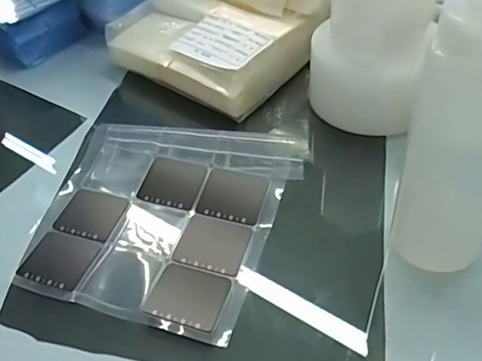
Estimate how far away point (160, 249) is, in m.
0.44
